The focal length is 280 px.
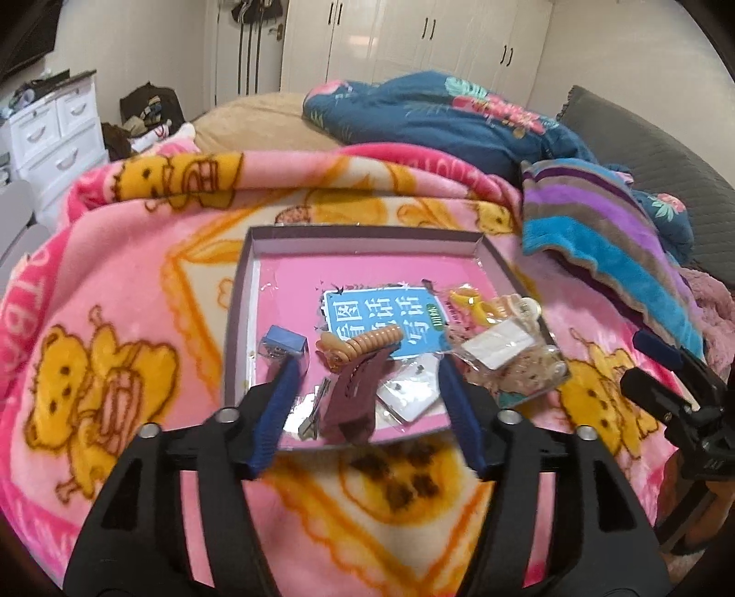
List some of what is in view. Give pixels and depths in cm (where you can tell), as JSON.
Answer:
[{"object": "tray", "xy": [239, 294], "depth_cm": 24.0}, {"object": "blanket", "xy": [115, 285]}, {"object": "small box", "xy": [282, 345], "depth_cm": 19.3}]

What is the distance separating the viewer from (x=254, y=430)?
68 mm

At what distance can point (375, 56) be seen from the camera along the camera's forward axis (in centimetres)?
181.9

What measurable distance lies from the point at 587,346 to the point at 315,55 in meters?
2.676

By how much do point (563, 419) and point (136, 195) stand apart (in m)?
0.607

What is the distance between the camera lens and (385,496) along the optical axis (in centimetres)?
16.7

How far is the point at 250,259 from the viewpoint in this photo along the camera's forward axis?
28.8cm

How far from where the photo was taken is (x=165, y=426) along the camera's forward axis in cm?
16.4

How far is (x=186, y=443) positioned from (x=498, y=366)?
0.224 meters

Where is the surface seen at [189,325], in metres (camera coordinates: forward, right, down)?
(0.230, -0.170, 0.031)

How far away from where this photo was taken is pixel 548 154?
19.97 inches

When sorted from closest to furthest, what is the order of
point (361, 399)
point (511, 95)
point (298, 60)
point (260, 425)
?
1. point (260, 425)
2. point (361, 399)
3. point (298, 60)
4. point (511, 95)

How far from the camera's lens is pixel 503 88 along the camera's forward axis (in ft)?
6.607

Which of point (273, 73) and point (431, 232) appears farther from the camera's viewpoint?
point (273, 73)

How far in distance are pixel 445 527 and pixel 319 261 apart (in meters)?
0.295

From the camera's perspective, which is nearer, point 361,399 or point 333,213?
point 361,399

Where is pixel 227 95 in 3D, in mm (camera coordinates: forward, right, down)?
(2314, -1572, -2215)

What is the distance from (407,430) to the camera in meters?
0.204
